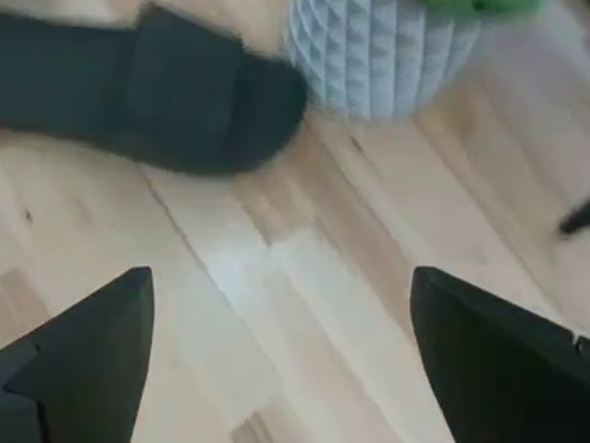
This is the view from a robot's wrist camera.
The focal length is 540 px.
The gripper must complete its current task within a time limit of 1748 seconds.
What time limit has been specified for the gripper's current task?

1748 seconds

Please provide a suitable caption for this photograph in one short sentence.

A dark slide sandal and a pale textured pot rest on a light wooden floor in front of a gripper.

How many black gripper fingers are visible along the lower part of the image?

Two fingers

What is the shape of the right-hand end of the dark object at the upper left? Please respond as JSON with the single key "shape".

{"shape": "rounded"}

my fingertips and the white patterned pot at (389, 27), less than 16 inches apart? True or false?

true

